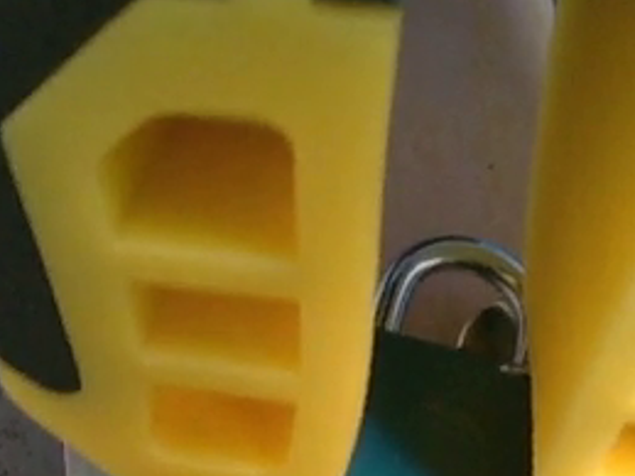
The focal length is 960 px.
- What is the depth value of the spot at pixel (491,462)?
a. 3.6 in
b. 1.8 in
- a
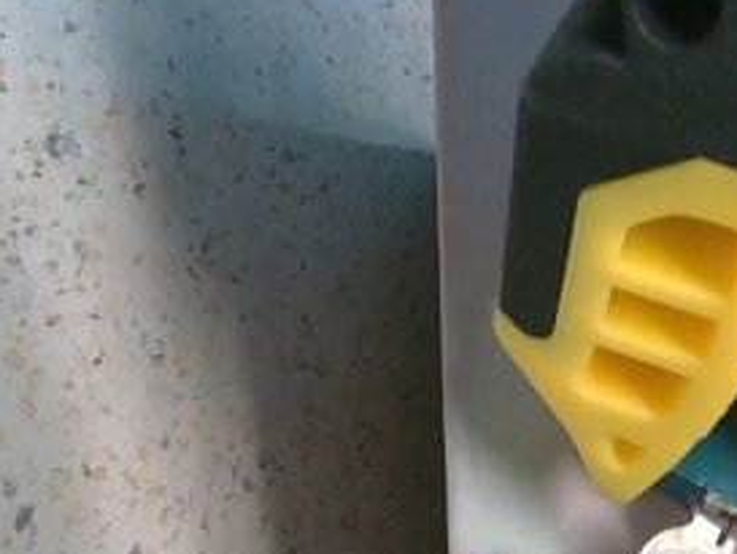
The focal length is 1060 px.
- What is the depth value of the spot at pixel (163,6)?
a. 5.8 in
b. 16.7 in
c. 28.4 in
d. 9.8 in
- d
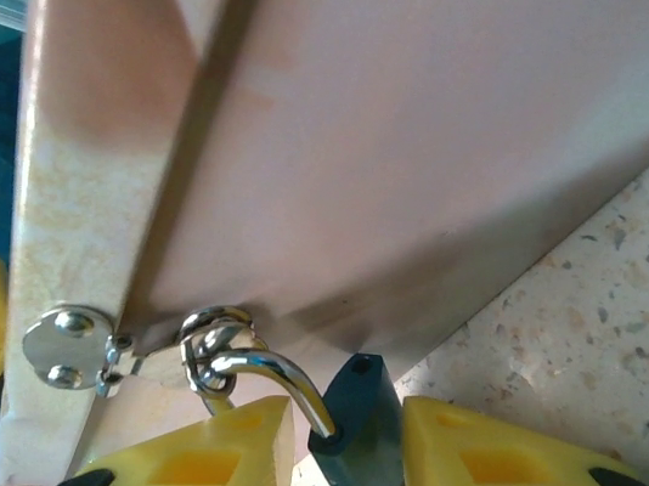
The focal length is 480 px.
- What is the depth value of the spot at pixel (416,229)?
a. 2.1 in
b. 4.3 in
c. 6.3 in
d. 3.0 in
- d
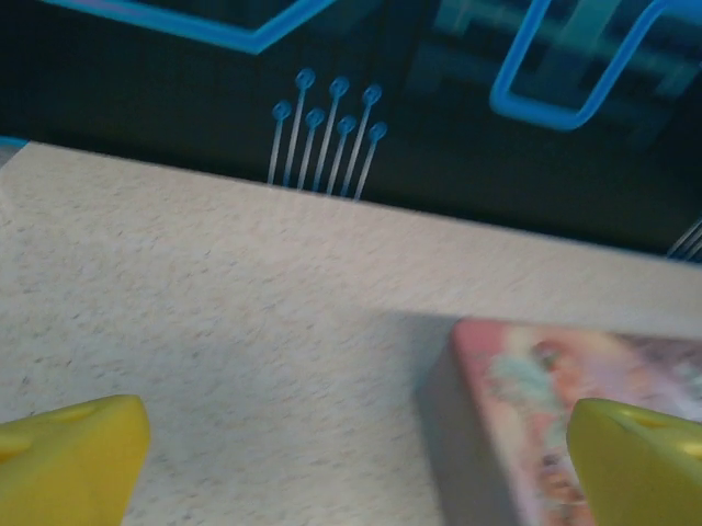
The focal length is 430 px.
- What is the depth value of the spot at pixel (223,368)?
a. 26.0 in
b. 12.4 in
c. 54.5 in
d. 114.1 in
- b
